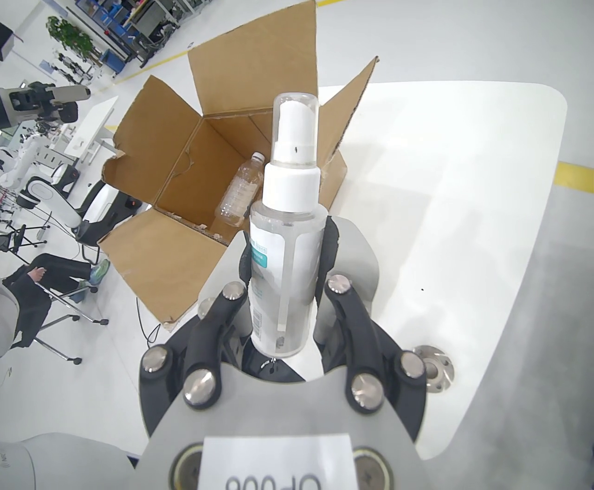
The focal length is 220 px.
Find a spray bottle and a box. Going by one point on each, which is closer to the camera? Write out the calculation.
Spray bottle: at (287, 223), depth ≈ 9.5 cm
Box: at (178, 158), depth ≈ 47.9 cm
Comparison: 9.5 < 47.9
Closer to the camera: spray bottle
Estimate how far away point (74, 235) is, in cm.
194.9
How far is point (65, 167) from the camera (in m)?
3.606
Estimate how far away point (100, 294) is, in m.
1.996
